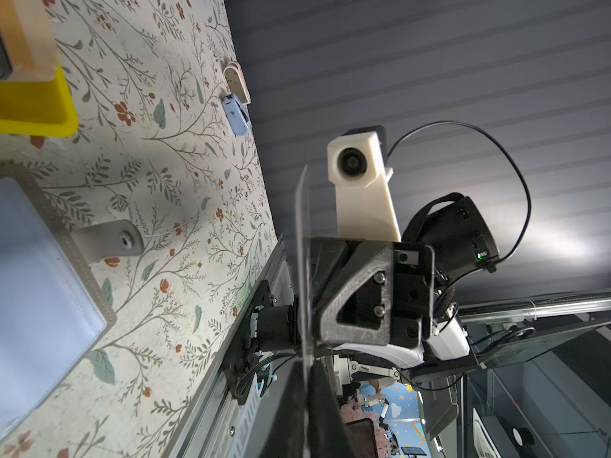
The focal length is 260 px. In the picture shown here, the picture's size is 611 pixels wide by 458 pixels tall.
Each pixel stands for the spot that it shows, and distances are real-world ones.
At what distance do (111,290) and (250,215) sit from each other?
0.304 metres

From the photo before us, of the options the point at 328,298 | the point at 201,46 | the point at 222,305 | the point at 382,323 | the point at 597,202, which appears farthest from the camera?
the point at 597,202

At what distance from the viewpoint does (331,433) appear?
0.205 ft

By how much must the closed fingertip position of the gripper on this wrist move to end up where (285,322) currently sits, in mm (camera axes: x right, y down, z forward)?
(-28, 78, 285)

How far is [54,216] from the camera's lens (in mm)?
150

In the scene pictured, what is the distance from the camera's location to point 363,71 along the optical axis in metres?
0.561

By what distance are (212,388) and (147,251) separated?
165 mm

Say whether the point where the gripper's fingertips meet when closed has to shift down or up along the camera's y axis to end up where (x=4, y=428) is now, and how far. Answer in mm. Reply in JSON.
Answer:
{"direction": "down", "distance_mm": 32}

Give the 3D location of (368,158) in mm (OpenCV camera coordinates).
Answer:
(42, -44, 172)

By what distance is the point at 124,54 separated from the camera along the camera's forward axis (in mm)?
228

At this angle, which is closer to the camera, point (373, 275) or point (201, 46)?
point (373, 275)

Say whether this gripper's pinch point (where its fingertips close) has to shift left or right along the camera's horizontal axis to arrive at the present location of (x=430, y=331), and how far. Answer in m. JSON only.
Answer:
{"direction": "right", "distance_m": 0.090}

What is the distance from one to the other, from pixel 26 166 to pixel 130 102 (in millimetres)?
112

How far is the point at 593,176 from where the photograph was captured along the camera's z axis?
1.871 ft

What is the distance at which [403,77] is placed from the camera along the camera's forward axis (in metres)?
0.558

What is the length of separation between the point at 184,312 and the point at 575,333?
76.0 centimetres

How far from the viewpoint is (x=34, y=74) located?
0.115 m

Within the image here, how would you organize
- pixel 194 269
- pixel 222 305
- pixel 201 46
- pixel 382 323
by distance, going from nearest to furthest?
pixel 382 323 < pixel 194 269 < pixel 222 305 < pixel 201 46

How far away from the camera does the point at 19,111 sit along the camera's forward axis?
121mm

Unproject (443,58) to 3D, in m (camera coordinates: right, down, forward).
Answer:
(0.290, -0.336, 0.540)

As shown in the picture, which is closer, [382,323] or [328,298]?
[328,298]

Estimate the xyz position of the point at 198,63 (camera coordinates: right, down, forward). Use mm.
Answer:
(-150, -216, 361)

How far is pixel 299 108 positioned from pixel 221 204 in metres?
0.338

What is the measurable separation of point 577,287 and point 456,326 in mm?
536

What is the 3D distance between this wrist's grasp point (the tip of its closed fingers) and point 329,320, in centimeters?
4.1

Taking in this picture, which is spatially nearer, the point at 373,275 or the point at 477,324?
the point at 373,275

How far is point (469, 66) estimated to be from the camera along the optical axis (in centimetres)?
53.9
